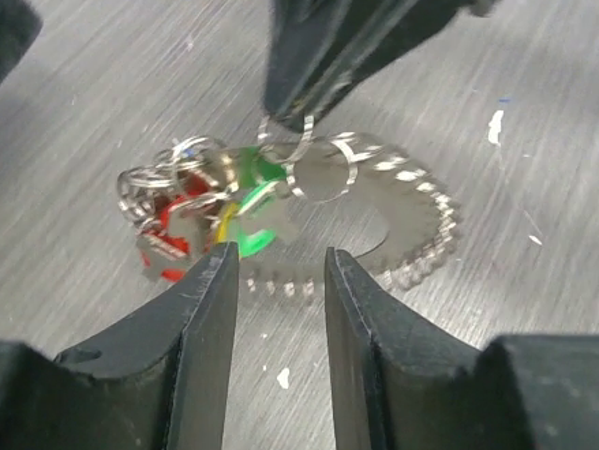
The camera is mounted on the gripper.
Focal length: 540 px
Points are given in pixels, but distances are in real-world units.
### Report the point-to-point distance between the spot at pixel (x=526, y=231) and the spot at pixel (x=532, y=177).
About 43 mm, straight-line.

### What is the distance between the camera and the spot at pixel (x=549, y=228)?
357 mm, roughly.

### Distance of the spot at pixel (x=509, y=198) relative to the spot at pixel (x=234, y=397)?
About 222 mm, straight-line.

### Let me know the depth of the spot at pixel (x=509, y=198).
The depth is 366 mm.

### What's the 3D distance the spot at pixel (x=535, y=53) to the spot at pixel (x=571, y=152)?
Estimated: 95 mm.

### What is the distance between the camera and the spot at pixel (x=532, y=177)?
Around 374 mm.

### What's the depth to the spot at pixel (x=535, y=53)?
425 mm or so.

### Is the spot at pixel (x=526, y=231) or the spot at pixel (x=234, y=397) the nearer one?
The spot at pixel (x=234, y=397) is closer.

